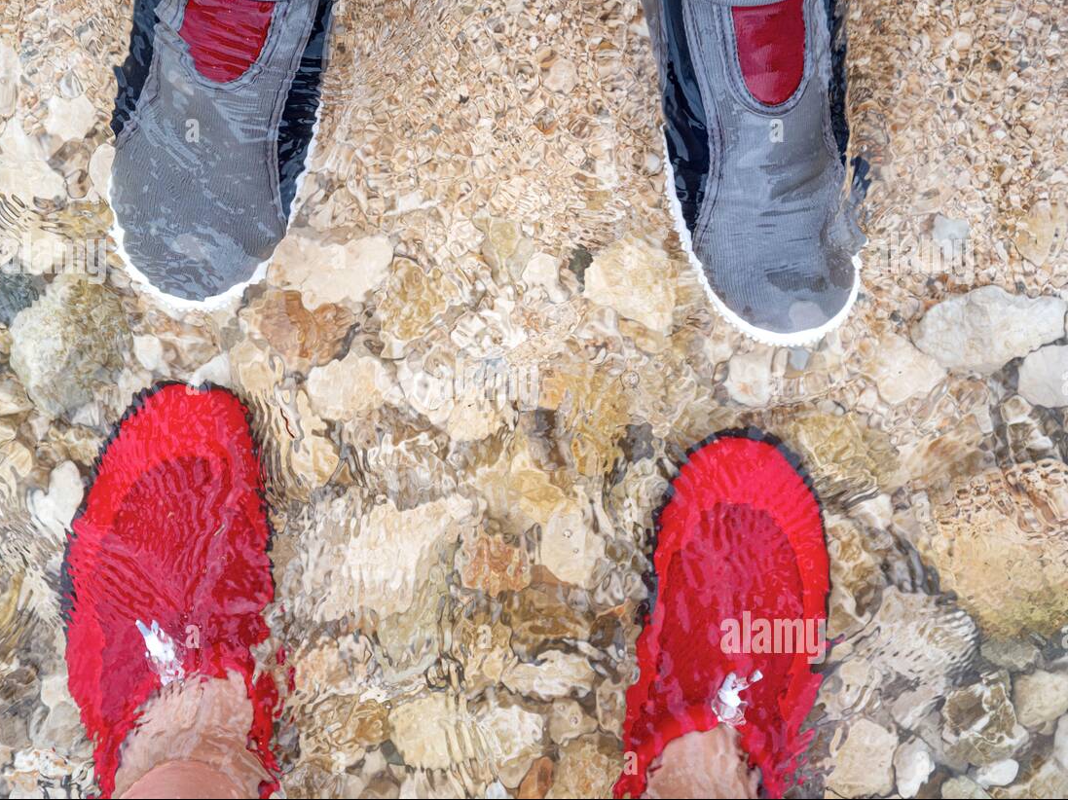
distance camera to the white stone located at x=988, y=328 (cm): 49.6
sensor-to-point x=4, y=331 distance (cm): 51.9
distance point x=948, y=676 to the white stone located at x=988, y=328 (cm): 17.4
lens-to-point x=948, y=676 distance (cm): 49.3
point-to-point distance point x=4, y=331–point x=679, y=87 (cm): 36.6
point x=955, y=420 distance to camera (cm): 49.8
